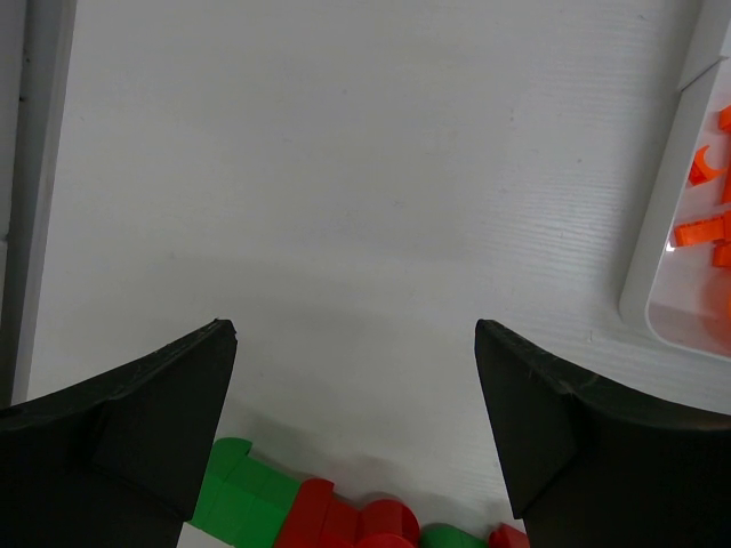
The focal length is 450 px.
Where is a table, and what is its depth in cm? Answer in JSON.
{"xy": [344, 171], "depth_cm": 27.5}
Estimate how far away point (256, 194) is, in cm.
28.6
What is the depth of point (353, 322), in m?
0.28
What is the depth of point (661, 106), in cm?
24.0
